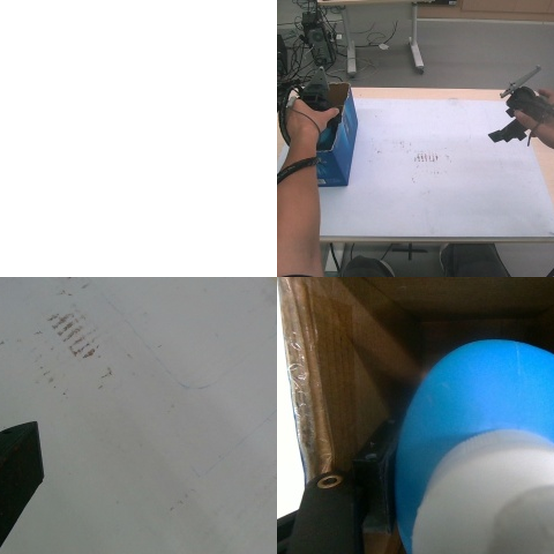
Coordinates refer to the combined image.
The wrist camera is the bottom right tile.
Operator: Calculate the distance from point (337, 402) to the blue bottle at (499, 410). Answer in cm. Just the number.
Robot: 4.8
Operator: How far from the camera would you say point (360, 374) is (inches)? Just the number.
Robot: 3.8
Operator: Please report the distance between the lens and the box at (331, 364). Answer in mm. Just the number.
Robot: 76
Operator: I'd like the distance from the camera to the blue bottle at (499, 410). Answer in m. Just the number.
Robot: 0.069
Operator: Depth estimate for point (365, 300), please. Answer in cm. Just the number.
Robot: 9.7
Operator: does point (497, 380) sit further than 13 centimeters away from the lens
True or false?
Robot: False
